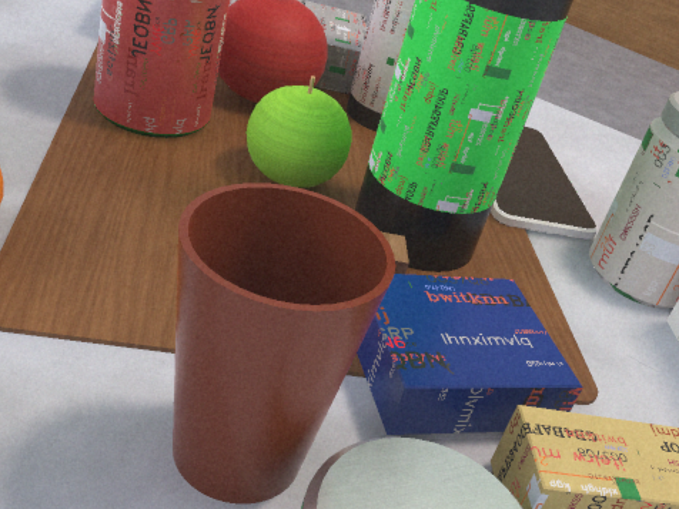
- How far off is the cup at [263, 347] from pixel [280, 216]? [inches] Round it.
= 3
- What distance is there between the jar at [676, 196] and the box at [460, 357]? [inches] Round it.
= 7
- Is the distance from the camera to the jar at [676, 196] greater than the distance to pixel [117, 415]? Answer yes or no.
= yes
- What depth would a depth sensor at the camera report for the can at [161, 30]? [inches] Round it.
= 19
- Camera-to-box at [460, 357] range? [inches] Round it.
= 14
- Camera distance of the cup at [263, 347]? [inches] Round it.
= 10
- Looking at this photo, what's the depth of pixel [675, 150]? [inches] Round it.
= 18
